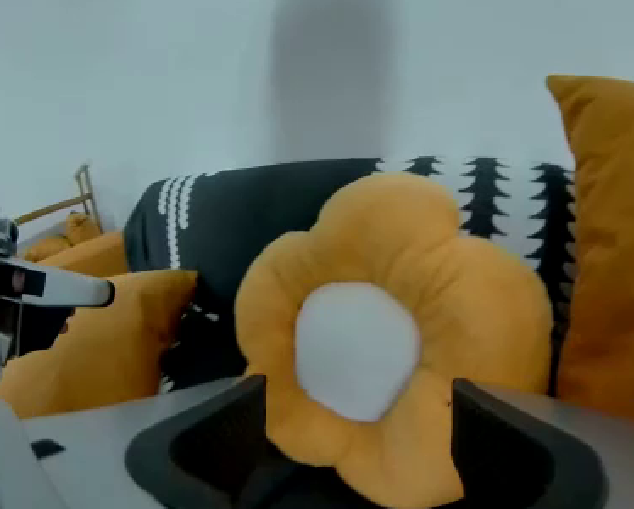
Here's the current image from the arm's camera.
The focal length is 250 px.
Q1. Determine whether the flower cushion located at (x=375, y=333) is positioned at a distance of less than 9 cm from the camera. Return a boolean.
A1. false

